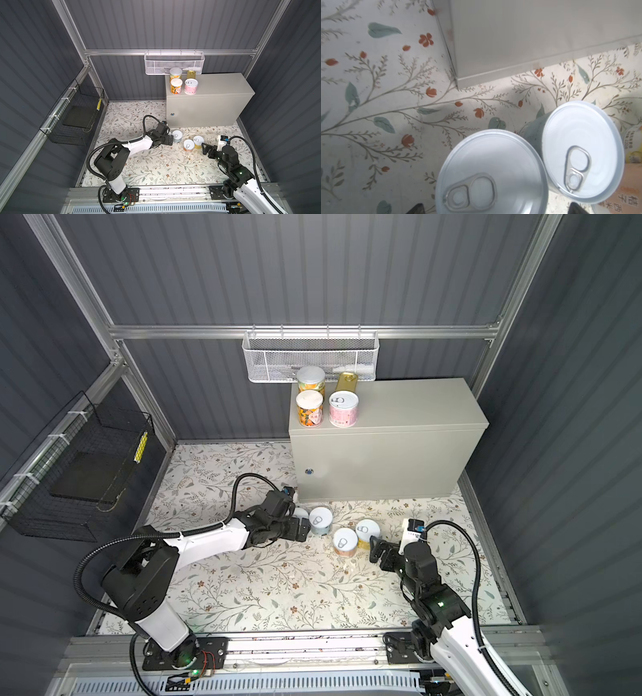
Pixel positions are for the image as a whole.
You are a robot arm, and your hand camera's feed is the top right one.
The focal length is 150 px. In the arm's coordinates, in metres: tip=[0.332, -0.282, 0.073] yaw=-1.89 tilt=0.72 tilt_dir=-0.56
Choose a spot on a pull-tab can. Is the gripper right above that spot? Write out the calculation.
Pull-tab can: at (491, 193)
Where the gripper would land: (494, 212)
Offset right in the picture ≈ -0.003 m
Offset up in the picture ≈ 0.012 m
Picture right, in the arm's axes = (cos(yaw), sin(yaw)) = (cos(-1.89), sin(-1.89)) = (-0.314, -0.949)
Picture up, in the arm's axes = (-sin(yaw), cos(yaw)) = (0.949, -0.314)
Move = offset right · picture right + offset up · picture up = -0.003 · (-0.314, -0.949) + 0.012 · (0.949, -0.314) = (0.012, -0.001) m
New position = tip + move = (0.332, -0.282) + (0.012, -0.001) = (0.344, -0.283) m
Distance to move = √(0.012² + (-0.001)²) = 0.012 m
Lined up (within 0.02 m)? 0.012 < 0.02, so yes
